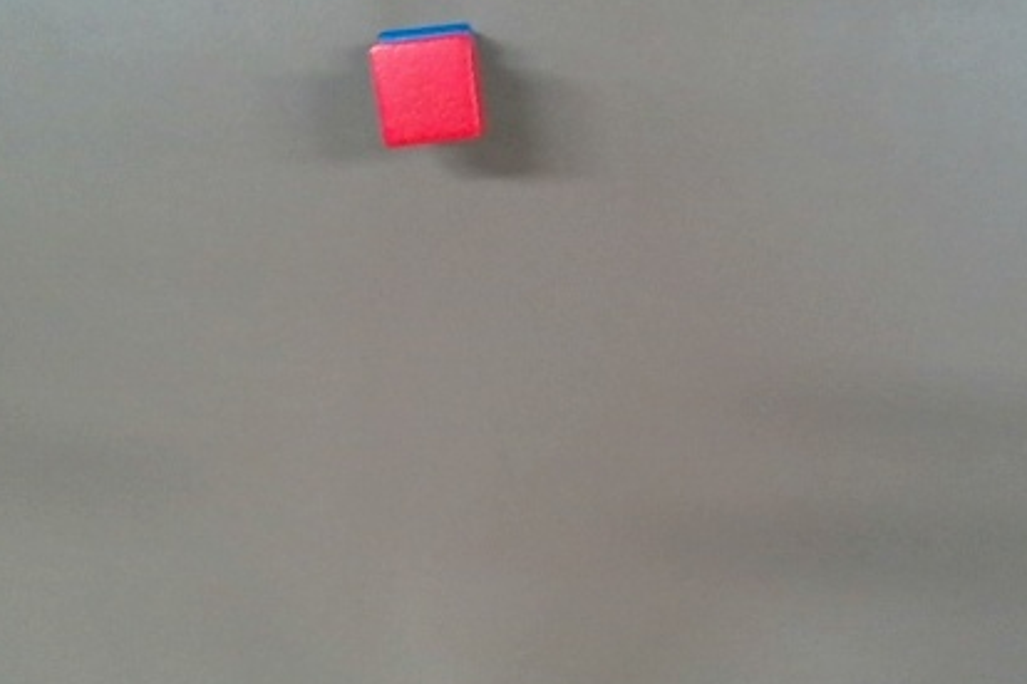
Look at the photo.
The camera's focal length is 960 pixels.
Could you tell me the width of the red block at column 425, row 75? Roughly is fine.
6 cm.
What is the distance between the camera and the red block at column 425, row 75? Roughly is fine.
50 cm.
